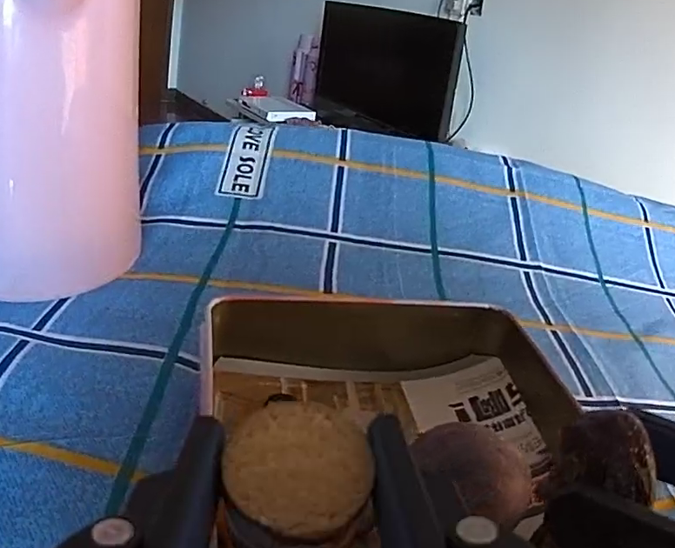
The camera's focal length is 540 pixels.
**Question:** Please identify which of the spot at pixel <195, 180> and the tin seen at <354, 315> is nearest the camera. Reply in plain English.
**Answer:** The tin seen at <354, 315>.

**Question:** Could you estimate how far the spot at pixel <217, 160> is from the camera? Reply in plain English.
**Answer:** It's about 42.1 centimeters away.

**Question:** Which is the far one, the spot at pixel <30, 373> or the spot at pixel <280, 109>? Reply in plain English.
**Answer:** The spot at pixel <280, 109>, I'd say.

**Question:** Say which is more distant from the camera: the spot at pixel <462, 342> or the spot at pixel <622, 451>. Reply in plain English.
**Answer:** The spot at pixel <462, 342>, by depth.

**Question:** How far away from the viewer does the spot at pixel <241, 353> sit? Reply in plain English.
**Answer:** The depth is 24.7 centimeters.

